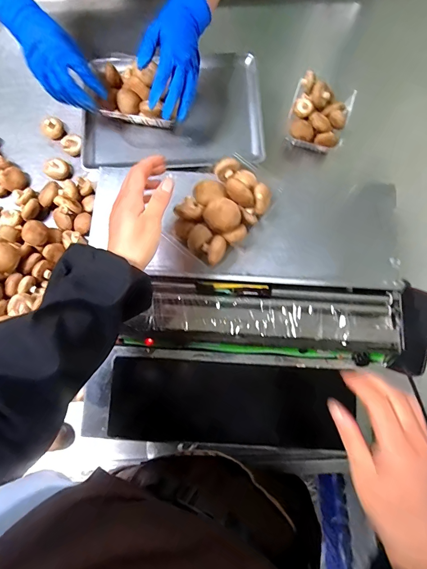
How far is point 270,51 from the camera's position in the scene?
92.4cm

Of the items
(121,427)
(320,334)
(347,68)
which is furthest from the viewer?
(347,68)

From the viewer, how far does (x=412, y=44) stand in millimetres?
871

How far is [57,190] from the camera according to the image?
68.9 cm

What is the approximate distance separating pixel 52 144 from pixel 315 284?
0.630m

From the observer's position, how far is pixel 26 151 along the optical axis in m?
0.756

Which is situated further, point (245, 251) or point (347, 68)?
point (347, 68)

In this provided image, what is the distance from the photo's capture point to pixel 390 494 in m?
0.280

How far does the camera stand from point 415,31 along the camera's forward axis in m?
0.853

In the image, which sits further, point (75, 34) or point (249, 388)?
point (75, 34)

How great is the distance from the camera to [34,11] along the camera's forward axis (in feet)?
1.735

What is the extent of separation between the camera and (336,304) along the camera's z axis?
51.0 centimetres

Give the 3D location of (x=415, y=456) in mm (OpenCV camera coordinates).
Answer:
(172, 146, 286)

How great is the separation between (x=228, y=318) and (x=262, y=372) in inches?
9.87

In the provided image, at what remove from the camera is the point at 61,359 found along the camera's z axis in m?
0.343

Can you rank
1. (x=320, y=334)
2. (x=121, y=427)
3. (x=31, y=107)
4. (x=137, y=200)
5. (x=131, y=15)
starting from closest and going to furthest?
1. (x=137, y=200)
2. (x=320, y=334)
3. (x=121, y=427)
4. (x=31, y=107)
5. (x=131, y=15)

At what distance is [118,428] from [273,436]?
0.303 m

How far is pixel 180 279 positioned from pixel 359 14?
2.916ft

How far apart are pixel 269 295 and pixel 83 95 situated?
43.7cm

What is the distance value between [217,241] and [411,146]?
823 mm

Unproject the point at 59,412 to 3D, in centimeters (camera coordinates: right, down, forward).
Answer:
(-16.8, 13.9, 36.7)

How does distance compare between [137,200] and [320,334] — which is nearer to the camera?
[137,200]

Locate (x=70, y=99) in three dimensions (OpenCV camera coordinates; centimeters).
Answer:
(-23.1, -30.0, 54.6)
